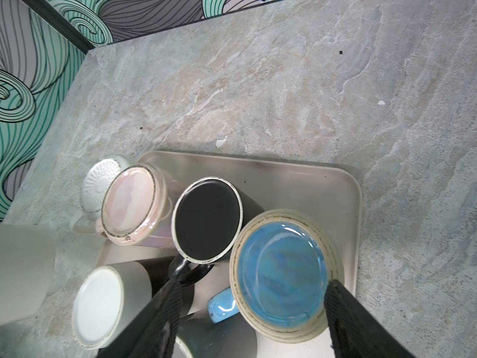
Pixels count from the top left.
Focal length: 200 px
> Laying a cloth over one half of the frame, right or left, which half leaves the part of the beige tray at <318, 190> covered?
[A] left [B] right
B
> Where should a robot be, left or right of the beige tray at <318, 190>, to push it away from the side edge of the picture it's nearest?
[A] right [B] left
A
